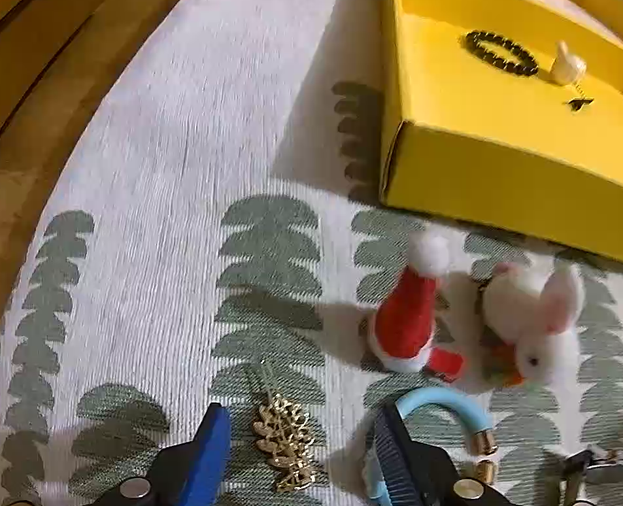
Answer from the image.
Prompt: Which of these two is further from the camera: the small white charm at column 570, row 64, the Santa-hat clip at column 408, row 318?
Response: the small white charm

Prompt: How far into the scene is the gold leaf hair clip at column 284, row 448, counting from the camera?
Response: 14.2 cm

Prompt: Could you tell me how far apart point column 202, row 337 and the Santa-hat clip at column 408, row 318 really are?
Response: 8.5 cm

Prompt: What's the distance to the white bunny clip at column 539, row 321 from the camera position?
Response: 14.7 cm

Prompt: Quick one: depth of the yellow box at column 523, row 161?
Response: 16.0 cm

